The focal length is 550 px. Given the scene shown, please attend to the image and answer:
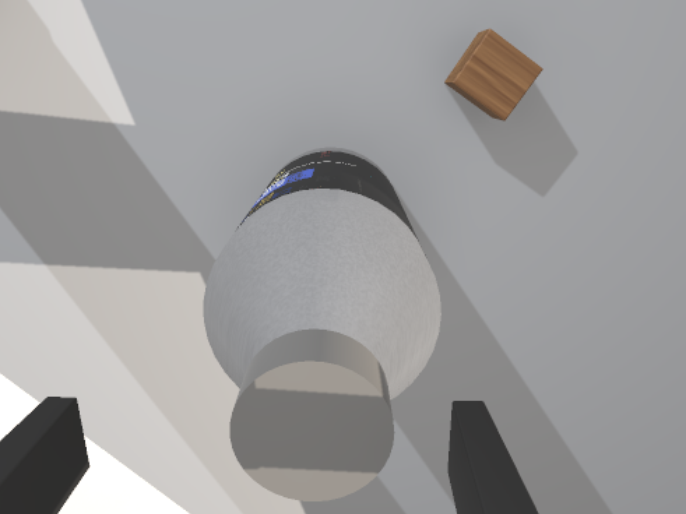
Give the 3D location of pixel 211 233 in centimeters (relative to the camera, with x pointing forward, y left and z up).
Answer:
(26.5, 6.4, 1.1)

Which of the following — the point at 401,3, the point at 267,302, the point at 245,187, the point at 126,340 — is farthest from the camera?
the point at 126,340

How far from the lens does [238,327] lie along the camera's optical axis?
0.414ft

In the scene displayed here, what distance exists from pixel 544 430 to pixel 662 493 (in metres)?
0.084

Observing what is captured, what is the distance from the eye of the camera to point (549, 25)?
237 mm

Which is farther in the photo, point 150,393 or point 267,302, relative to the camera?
point 150,393

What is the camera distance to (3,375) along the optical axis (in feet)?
0.947

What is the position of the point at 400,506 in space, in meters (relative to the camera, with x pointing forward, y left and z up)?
(0.315, -0.033, -0.144)

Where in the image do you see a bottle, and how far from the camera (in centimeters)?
(330,281), 12.1 centimeters

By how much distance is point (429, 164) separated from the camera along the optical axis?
0.255 m

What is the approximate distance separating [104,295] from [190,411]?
7.7 cm

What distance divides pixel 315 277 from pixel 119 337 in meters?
0.197

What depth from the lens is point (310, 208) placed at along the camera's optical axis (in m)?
0.137

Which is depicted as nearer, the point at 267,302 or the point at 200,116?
the point at 267,302

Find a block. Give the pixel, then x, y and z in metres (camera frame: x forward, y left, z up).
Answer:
[493,74], at (0.222, -0.061, 0.074)

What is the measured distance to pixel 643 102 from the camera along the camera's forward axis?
24.6 centimetres

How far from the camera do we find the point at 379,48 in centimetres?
24.0

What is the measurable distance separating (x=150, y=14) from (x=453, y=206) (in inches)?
6.26

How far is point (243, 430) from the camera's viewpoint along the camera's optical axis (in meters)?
0.099
